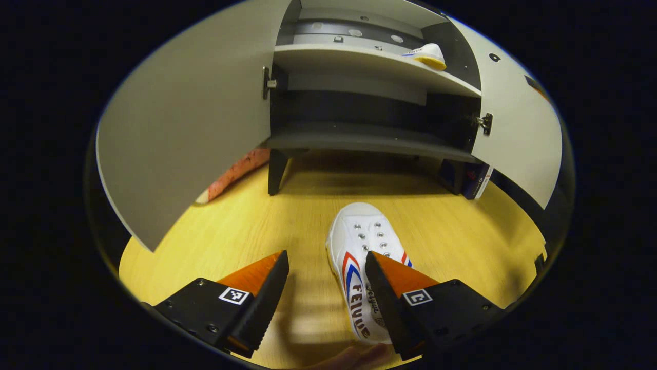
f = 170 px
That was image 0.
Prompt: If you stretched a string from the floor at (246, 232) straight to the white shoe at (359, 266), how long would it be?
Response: 18.9 cm.

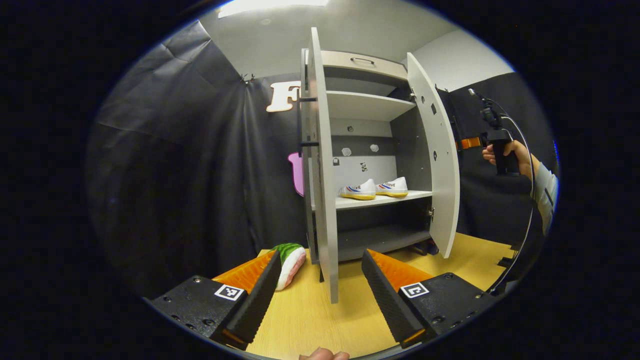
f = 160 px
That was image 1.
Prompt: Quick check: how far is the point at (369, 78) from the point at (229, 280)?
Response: 88.2 cm.

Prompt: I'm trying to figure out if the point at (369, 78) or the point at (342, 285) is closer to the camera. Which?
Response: The point at (342, 285).

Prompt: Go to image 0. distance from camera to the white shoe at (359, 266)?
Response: 14.9 cm.

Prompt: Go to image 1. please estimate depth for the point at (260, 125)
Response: 93.7 cm.

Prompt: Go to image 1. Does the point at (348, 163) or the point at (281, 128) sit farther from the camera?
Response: The point at (281, 128).

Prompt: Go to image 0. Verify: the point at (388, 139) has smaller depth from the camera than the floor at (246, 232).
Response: Nope.

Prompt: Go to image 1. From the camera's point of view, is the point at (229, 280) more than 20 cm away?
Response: Nope.

